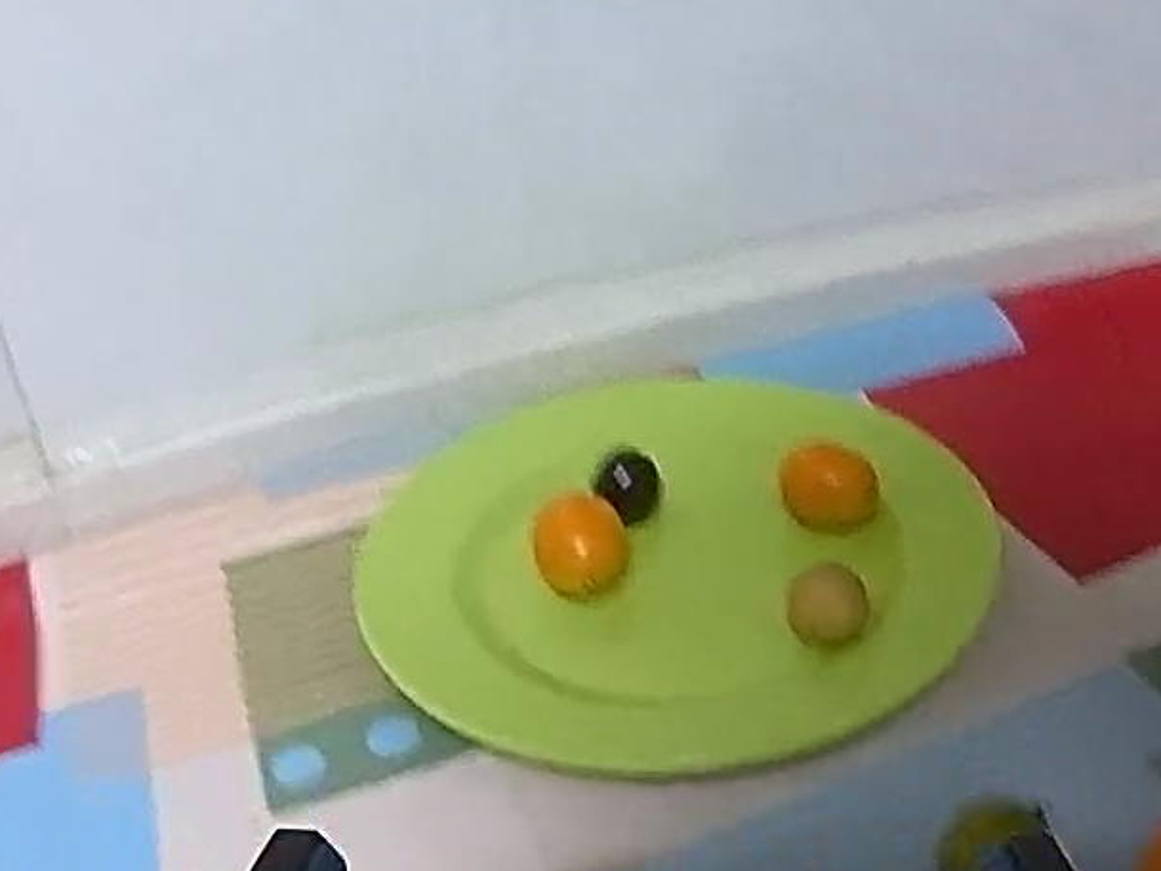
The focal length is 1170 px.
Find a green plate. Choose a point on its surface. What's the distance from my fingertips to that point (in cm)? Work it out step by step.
Where the fingertips would meet: pixel (658, 856), depth ≈ 13.1 cm
Green plate: pixel (670, 673), depth ≈ 36.3 cm
Forward = object depth - fingertip depth = 36.3 - 13.1 = 23.2 cm
Right of the fingertips ≈ 0.3 cm
Down from the fingertips ≈ 0.3 cm
Straight-line distance = sqrt(forward^2 + right^2 + down^2) = sqrt(23.2^2 + 0.3^2 + 0.3^2) = 23.2 cm
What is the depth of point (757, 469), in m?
0.448
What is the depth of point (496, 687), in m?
0.350
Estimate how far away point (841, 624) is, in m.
0.356
